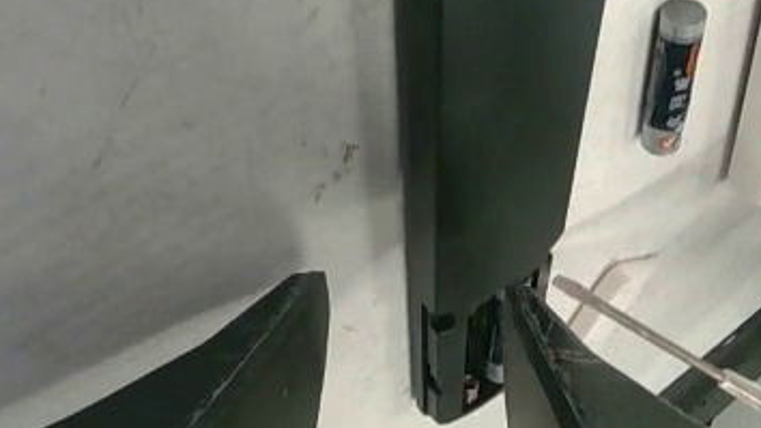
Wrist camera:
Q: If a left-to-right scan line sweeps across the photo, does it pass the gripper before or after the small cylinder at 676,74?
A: Before.
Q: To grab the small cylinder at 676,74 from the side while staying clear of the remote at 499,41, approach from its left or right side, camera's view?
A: Right.
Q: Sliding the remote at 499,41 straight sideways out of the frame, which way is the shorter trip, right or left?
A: Right.
